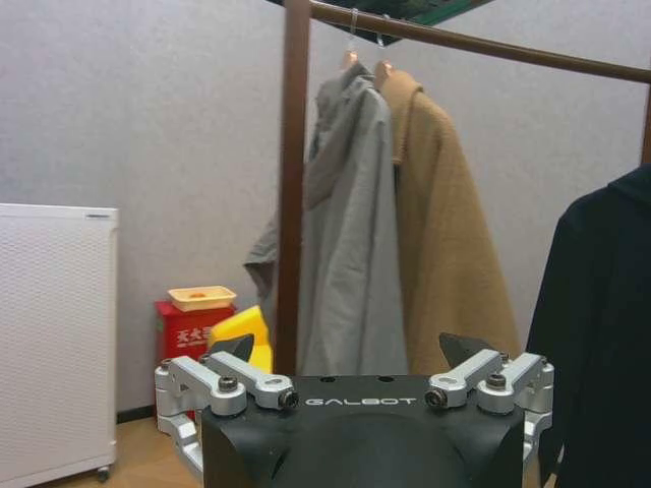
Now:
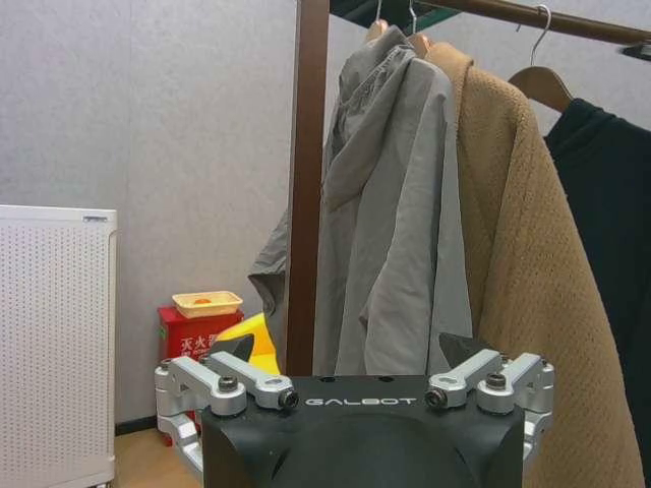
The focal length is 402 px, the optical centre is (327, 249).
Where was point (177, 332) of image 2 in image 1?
[173, 325]
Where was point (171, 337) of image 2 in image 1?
[167, 329]
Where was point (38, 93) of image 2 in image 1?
[40, 97]
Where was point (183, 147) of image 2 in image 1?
[179, 149]
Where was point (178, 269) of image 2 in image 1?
[174, 265]
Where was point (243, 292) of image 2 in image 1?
[236, 286]
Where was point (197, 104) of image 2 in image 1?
[192, 107]
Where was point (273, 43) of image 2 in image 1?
[264, 49]
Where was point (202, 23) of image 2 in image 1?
[197, 31]
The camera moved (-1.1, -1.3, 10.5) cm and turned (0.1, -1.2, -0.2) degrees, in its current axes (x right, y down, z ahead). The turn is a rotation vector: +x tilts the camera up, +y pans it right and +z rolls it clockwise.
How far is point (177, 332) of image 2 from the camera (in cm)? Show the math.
In image 1: (173, 325)
Lens distortion: small
Corrected for the turn = (173, 325) rotated by (-0.1, 1.2, 0.2) degrees = (182, 325)
Shift in y = 325 - 332 = -7 px, too small to triangulate
Depth ≈ 177.2 cm
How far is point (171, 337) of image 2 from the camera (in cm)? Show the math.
In image 1: (167, 329)
Lens distortion: small
Corrected for the turn = (167, 329) rotated by (-0.1, 1.2, 0.2) degrees = (176, 329)
Shift in y = 329 - 337 = -8 px, too small to triangulate
Depth ≈ 175.4 cm
